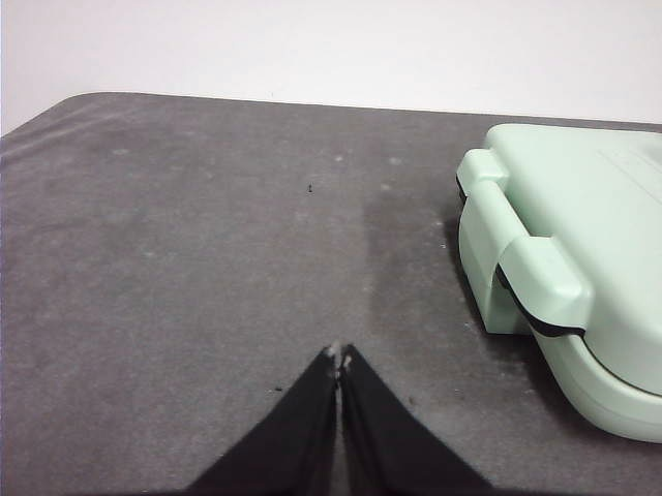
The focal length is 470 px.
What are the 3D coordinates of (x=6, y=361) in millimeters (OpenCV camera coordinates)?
(-183, 62, 259)

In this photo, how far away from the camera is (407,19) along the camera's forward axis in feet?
2.07

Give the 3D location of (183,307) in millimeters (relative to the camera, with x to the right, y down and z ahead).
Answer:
(-100, 38, 305)

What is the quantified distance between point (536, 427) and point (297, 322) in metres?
0.15

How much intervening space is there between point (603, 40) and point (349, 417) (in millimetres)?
738

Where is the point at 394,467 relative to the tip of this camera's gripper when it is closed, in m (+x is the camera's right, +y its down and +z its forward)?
(0.007, 0.003, -0.053)

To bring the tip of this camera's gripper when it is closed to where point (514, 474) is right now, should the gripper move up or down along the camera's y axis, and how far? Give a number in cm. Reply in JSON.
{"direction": "down", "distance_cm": 7.7}

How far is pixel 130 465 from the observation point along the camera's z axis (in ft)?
0.70

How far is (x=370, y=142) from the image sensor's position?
0.57 meters

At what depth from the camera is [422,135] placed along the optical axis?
0.60 meters

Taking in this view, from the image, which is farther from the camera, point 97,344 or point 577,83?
point 577,83

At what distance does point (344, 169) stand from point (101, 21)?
40.4 centimetres

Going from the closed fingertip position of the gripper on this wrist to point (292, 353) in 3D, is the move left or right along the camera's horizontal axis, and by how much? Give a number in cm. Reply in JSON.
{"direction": "left", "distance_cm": 2.8}

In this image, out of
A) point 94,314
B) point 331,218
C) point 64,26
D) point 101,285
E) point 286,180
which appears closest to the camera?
point 94,314

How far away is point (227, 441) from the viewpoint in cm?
22.7

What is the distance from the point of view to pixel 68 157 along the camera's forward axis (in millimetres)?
483

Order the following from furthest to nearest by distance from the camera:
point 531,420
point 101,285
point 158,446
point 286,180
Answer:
point 286,180 > point 101,285 > point 531,420 > point 158,446

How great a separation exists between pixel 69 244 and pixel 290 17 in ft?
1.42

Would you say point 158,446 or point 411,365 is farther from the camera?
point 411,365

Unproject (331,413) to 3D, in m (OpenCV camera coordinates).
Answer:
(-0.002, 0.036, 0.101)

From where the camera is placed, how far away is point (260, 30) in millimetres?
635

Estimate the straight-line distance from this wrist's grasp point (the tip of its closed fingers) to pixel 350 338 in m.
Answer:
0.17

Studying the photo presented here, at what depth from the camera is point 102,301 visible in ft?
1.00

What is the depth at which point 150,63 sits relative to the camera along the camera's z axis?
0.65 m

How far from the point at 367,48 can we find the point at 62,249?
0.48m

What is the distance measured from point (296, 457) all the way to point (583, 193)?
26.2 cm

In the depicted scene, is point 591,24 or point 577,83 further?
point 577,83
